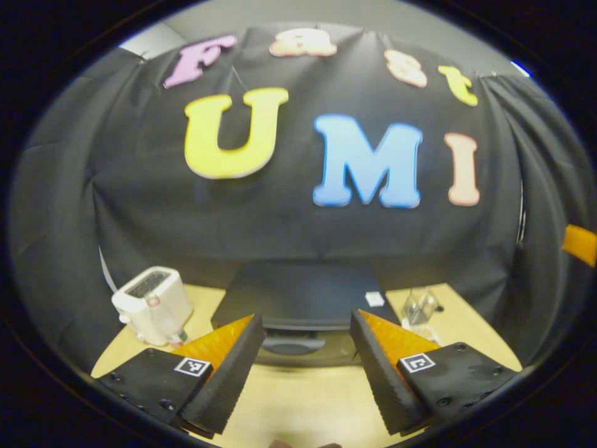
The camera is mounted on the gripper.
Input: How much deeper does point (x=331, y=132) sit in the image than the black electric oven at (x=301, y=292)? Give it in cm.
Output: 16.5
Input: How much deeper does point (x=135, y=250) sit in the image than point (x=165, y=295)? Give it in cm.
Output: 23.4
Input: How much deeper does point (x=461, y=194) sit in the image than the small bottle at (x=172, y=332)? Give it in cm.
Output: 24.9
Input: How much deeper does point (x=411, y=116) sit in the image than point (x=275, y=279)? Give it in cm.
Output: 8.4
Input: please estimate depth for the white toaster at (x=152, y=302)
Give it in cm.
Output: 31.4
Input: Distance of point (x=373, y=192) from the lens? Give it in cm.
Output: 59.5
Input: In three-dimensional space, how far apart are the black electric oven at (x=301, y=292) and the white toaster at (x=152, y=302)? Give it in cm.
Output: 33.7
